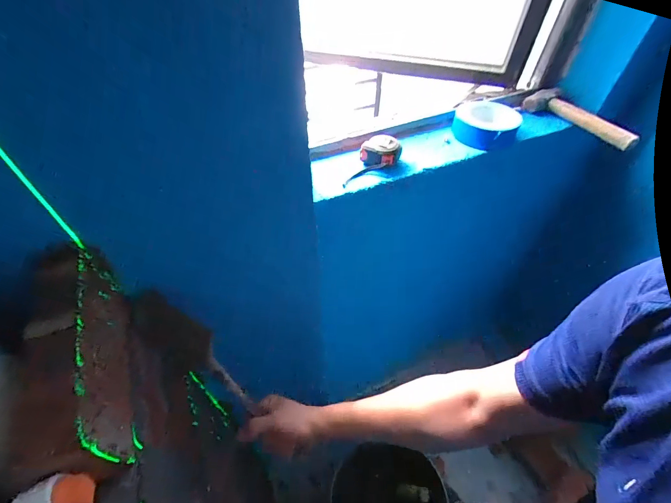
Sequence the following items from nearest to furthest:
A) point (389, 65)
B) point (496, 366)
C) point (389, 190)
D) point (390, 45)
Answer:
point (496, 366) → point (389, 190) → point (390, 45) → point (389, 65)

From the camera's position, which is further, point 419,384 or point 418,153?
point 418,153

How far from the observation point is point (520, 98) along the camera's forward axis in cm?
80.4

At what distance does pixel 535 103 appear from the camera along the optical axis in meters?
0.79

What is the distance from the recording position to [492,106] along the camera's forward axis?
0.77 metres

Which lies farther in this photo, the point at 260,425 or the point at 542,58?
the point at 542,58

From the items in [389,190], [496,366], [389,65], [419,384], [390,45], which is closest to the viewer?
[496,366]

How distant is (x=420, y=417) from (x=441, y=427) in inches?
1.10

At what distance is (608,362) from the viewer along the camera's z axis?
25.7 centimetres

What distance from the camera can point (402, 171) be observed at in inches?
24.38

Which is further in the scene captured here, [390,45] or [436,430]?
[390,45]

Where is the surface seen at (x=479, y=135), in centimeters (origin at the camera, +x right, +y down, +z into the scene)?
(30.6, -24.6, 69.9)

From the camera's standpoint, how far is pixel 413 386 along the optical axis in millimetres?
472

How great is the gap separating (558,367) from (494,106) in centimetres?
66.1

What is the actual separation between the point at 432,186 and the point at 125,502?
2.221 ft

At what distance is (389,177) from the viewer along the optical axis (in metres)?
0.61

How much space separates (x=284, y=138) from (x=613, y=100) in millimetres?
795

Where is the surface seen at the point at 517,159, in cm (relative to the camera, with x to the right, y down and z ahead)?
(42.2, -21.3, 76.6)

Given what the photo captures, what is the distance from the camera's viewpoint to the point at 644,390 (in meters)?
0.23

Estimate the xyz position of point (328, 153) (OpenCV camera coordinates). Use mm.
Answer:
(-14, -194, 653)

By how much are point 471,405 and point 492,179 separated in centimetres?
55.4

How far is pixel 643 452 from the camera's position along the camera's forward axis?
223mm

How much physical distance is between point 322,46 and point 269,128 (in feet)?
1.73
